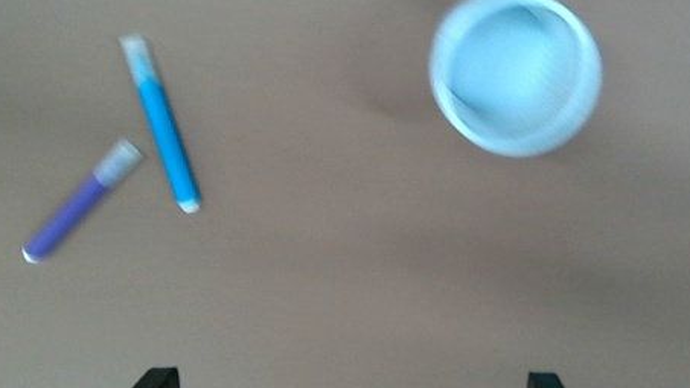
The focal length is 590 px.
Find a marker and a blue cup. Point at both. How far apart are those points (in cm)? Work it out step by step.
Marker: pixel (133, 46), depth ≈ 42.0 cm
Blue cup: pixel (515, 66), depth ≈ 41.6 cm
Difference across the image ≈ 27.3 cm
Depth difference = 42.0 − 41.6 = 0.4 cm
Total distance = √(difference across the image² + depth difference²) = √(27.3² + 0.4²) = 27.3 cm
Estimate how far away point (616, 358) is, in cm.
50.0
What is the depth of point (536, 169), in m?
0.45
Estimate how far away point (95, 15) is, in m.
0.42
